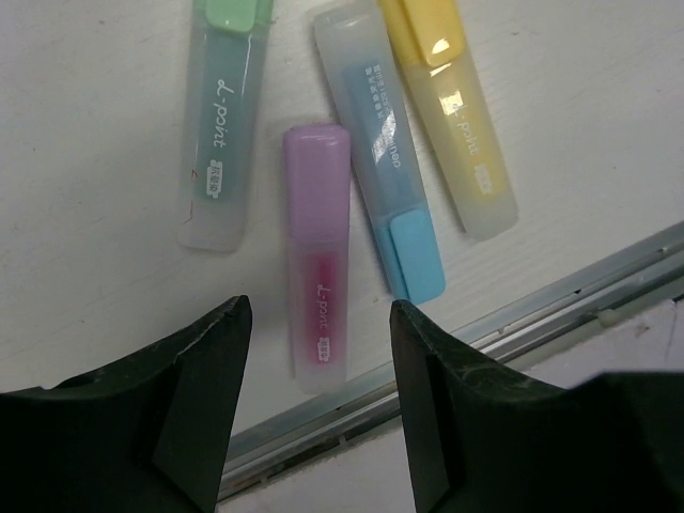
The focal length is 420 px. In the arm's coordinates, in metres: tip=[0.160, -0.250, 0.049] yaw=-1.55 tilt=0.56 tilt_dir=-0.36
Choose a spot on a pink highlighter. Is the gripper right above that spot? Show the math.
Pink highlighter: pixel (316, 246)
Spot straight below the gripper: (310, 288)
Gap right in the picture ≈ 0.002 m
Gap up in the picture ≈ 0.018 m
Picture right, in the arm's axes = (cos(yaw), sin(yaw)) = (cos(-1.55), sin(-1.55)) = (0.021, -1.000)
Picture up, in the arm's axes = (-sin(yaw), cos(yaw)) = (1.000, 0.021)
Move = gap right × picture right + gap up × picture up = 0.002 × (0.021, -1.000) + 0.018 × (1.000, 0.021) = (0.018, -0.002) m
New position = tip + move = (0.160, -0.250) + (0.018, -0.002) = (0.178, -0.252) m
Distance to move = √(0.018² + (-0.002)²) = 0.018 m
Lined up (within 0.02 m)? 0.018 < 0.02, so yes
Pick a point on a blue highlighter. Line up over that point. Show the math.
Blue highlighter: pixel (383, 160)
Spot straight below the gripper: (310, 288)
Gap right in the picture ≈ 0.027 m
Gap up in the picture ≈ 0.048 m
Picture right, in the arm's axes = (cos(yaw), sin(yaw)) = (cos(-1.55), sin(-1.55)) = (0.021, -1.000)
Picture up, in the arm's axes = (-sin(yaw), cos(yaw)) = (1.000, 0.021)
Move = gap right × picture right + gap up × picture up = 0.027 × (0.021, -1.000) + 0.048 × (1.000, 0.021) = (0.049, -0.026) m
New position = tip + move = (0.160, -0.250) + (0.049, -0.026) = (0.209, -0.276) m
Distance to move = √(0.049² + (-0.026)²) = 0.055 m
Already lined up (within 0.02 m)? 0.055 ≥ 0.02, so no
